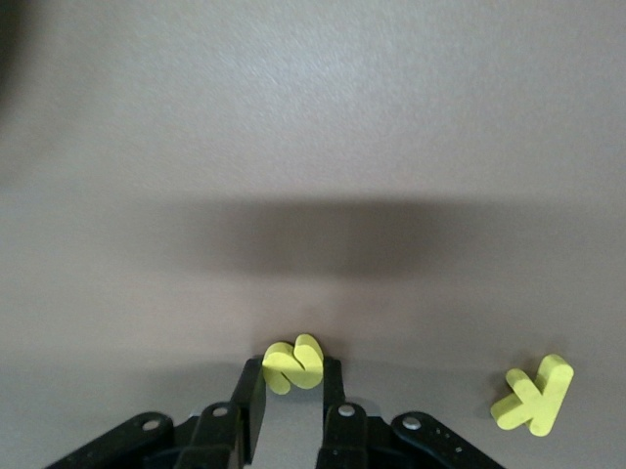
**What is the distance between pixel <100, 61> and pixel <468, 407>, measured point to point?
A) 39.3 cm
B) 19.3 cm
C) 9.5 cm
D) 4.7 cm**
B

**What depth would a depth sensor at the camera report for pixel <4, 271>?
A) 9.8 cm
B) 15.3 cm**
B

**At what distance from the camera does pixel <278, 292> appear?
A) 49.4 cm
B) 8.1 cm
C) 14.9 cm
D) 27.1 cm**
C

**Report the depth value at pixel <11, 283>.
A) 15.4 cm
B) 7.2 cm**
A

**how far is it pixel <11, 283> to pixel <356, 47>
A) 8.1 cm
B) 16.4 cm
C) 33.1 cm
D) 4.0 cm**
B

